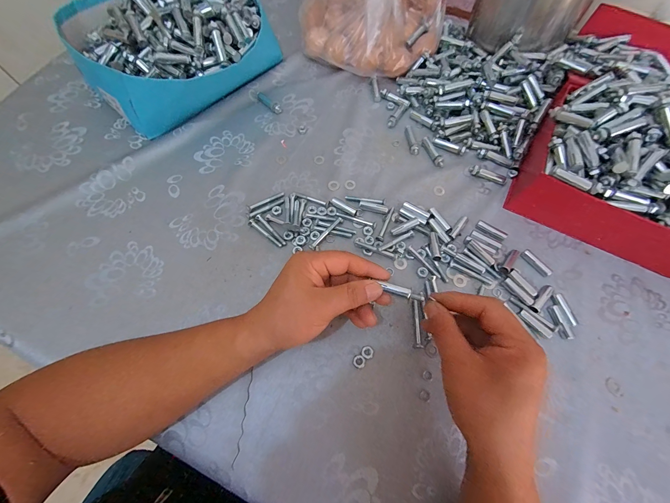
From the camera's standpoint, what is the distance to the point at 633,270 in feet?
1.19

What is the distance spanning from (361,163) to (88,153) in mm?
413

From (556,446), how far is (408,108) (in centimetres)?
48.4

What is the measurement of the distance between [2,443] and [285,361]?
0.22 metres

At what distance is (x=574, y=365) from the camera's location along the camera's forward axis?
323 millimetres

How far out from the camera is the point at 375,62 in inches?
17.95

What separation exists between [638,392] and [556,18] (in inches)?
20.30

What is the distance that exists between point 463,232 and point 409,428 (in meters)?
0.25

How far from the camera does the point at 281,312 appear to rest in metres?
0.24

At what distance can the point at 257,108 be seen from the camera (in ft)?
1.54

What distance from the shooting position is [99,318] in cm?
32.8

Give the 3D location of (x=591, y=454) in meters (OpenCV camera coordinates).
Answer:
(0.258, 0.205, 0.285)

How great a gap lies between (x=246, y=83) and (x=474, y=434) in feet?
1.86

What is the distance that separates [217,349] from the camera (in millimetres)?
252

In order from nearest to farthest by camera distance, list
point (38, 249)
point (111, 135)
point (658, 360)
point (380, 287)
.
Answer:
1. point (380, 287)
2. point (658, 360)
3. point (38, 249)
4. point (111, 135)

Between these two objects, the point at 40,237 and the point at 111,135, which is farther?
the point at 111,135

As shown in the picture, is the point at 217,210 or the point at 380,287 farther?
the point at 217,210

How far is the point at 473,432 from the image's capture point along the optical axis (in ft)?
0.69

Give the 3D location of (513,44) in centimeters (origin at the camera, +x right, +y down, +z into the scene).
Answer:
(27.4, -31.7, 43.5)

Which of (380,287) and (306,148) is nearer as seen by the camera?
(380,287)

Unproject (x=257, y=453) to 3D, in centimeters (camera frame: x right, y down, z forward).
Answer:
(-7.7, 20.0, 28.0)

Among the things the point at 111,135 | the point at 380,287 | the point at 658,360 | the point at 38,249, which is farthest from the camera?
the point at 111,135

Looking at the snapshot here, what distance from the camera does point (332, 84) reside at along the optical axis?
19.66 inches
